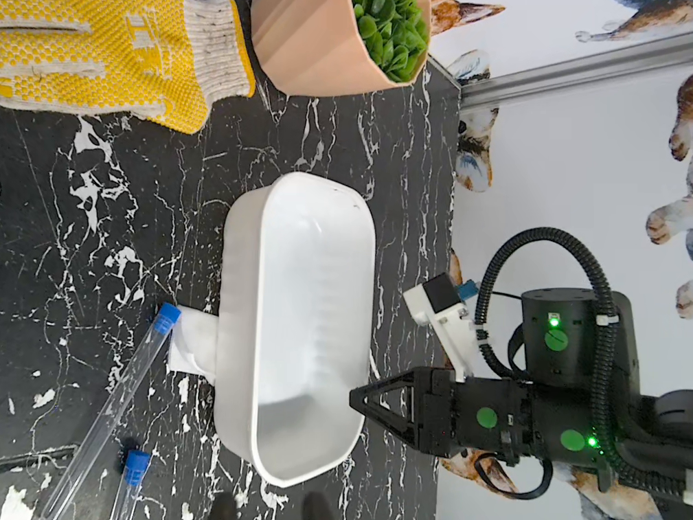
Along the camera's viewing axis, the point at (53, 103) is 273 mm out.
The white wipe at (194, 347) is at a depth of 371 mm.
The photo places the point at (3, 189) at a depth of 254 mm.
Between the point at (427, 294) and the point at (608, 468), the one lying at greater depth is the point at (427, 294).
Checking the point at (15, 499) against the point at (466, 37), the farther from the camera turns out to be the point at (466, 37).
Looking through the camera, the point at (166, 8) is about 338 mm away.
